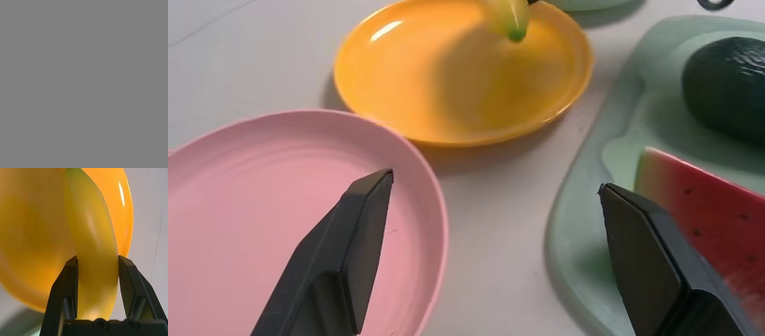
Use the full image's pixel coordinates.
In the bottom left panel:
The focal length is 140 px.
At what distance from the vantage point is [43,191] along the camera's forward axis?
13.6 centimetres

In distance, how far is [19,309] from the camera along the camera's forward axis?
138 millimetres

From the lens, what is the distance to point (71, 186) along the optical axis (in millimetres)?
99

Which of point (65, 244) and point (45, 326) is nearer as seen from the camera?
point (45, 326)

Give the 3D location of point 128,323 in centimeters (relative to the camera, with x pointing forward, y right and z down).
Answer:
(6.1, 2.0, 3.2)

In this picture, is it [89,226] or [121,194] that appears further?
[121,194]

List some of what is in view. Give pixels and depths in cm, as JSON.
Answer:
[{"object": "banana", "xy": [94, 248], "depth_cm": 10.5}]

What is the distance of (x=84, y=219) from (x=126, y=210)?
0.419ft

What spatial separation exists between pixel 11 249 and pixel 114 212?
0.141 metres

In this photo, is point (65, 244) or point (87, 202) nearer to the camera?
point (87, 202)

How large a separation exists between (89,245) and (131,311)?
53 millimetres

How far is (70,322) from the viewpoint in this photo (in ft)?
0.204

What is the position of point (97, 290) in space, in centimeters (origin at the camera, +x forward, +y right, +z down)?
(11.3, 1.1, 3.2)

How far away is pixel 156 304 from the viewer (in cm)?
7.7

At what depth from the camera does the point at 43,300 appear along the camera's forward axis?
0.503ft

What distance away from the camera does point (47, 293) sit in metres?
0.156

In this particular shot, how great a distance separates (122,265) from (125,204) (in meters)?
0.129

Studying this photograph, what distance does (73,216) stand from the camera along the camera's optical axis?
0.105 meters
